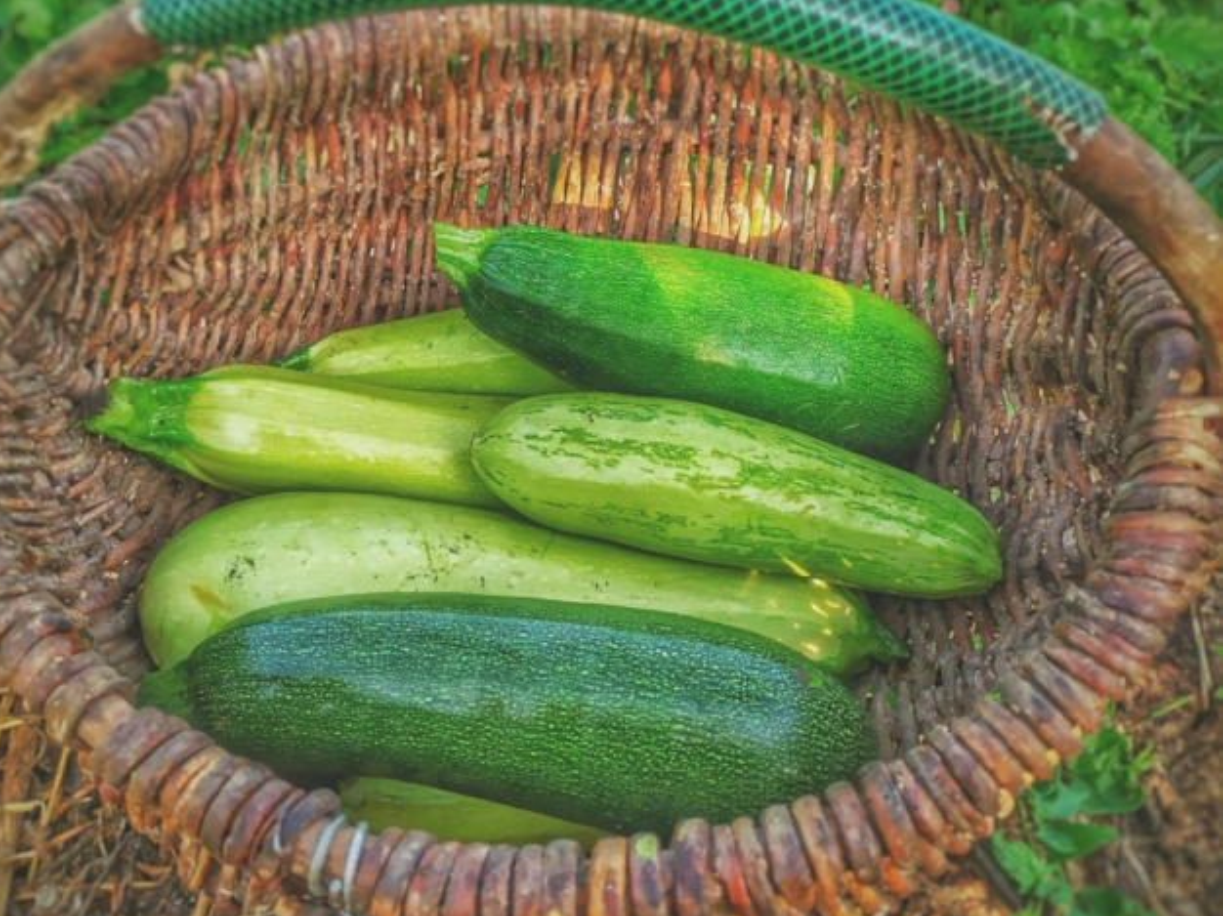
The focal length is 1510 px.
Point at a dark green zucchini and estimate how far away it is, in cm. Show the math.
Pixel: (526, 706)
Edges: (151, 676), (872, 735)
Size in the image = sqrt((872 - 151)^2 + (735 - 676)^2) = 723 px
Physical size: about 28.0 cm
Depth = focal length * physical size / size in the image = 1510 * 28.0 / 723 = 58.5 cm
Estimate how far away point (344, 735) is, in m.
0.59
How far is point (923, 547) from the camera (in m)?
0.62
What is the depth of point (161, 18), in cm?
54.1
